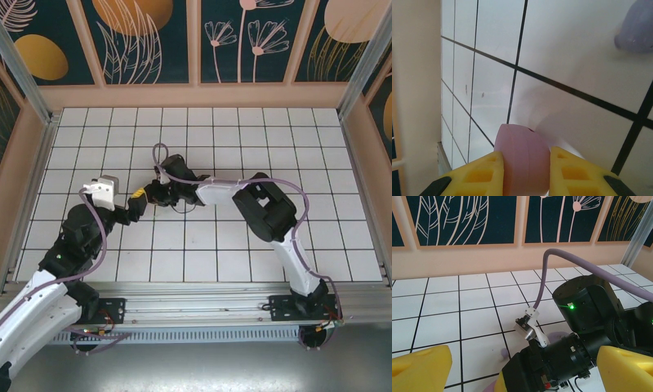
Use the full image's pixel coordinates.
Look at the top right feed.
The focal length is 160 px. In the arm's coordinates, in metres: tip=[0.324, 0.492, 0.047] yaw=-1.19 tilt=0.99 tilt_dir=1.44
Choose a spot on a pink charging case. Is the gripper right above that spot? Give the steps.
Pink charging case: at (524, 163)
Spot straight below the gripper: (559, 148)
Error right in the picture ≈ 0.010 m, after correcting for the viewing angle (in raw pixels, the point is left of the landing spot)
Error up in the picture ≈ 0.003 m
Picture right, in the arm's axes = (cos(yaw), sin(yaw)) = (cos(-1.19), sin(-1.19)) = (0.372, -0.928)
Picture up, in the arm's axes = (-sin(yaw), cos(yaw)) = (0.928, 0.372)
Move = error right * picture right + error up * picture up = 0.010 * (0.372, -0.928) + 0.003 * (0.928, 0.372) = (0.007, -0.008) m
Goal = tip + move = (0.324, 0.492) + (0.007, -0.008) = (0.331, 0.484) m
Length of the move = sqrt(0.007^2 + (-0.008)^2) = 0.011 m
Lined up (within 0.02 m)? 0.011 < 0.02, so yes
